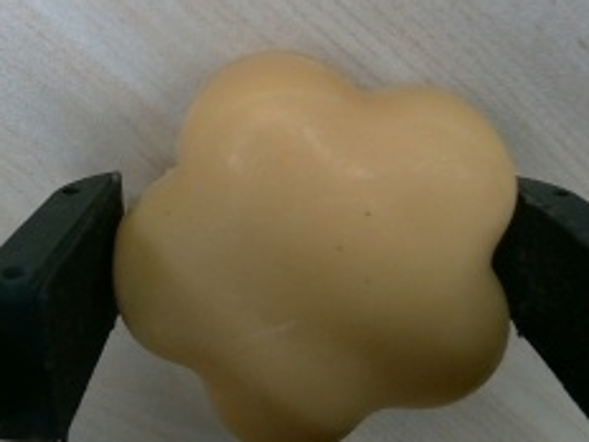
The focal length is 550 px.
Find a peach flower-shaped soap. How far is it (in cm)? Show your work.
Pixel: (308, 285)
Edge pixels: (128, 216), (503, 305)
Size in pixels = √((503 − 128)² + (305 − 216)²) = 385 px
Actual size ≈ 5.8 cm
Depth = focal length × actual size / size in pixels = 550 × 5.8 / 385 = 8.3 cm
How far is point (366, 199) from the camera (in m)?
0.076
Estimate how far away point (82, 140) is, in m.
0.112
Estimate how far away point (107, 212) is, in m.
0.086
